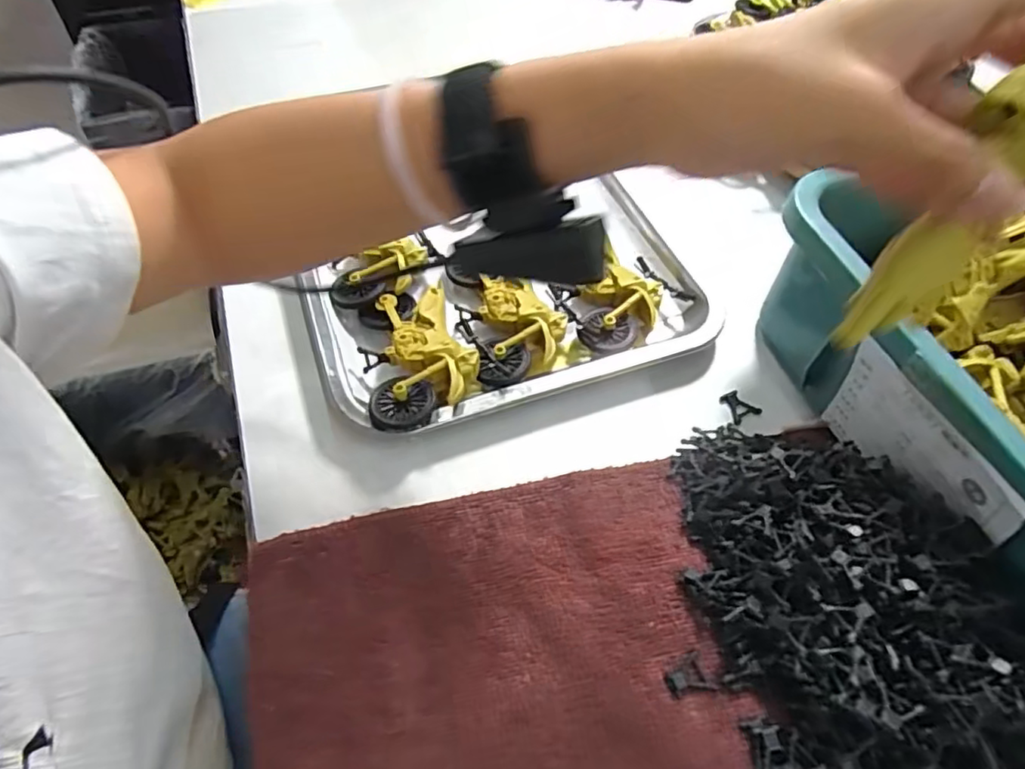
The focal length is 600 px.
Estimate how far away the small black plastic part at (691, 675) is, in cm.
28.2
